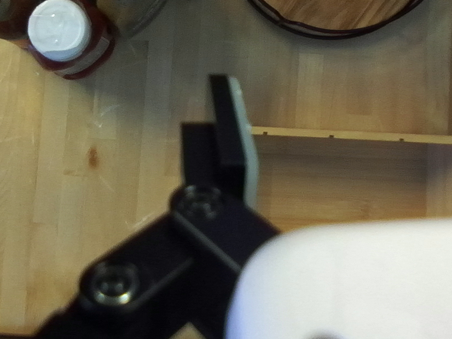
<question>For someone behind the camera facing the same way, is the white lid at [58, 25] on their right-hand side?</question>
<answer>no</answer>
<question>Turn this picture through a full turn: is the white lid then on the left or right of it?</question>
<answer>left</answer>
